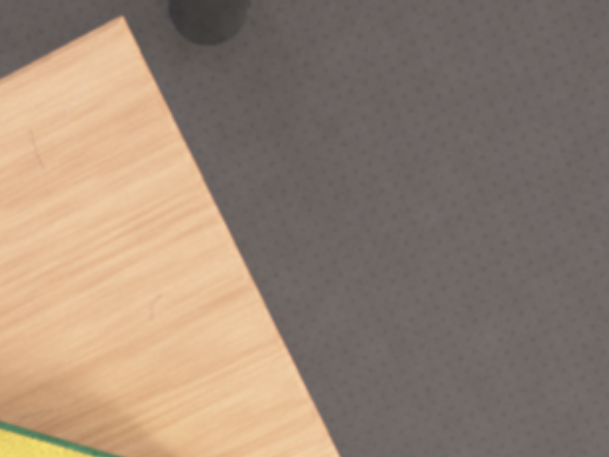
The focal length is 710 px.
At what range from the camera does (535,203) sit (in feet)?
2.837

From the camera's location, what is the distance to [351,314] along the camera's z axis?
83.4 centimetres

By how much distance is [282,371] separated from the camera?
0.661 ft

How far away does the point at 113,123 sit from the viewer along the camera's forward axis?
0.193m

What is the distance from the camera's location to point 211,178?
2.647ft

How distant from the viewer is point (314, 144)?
32.47 inches

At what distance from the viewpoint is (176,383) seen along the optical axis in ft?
0.646
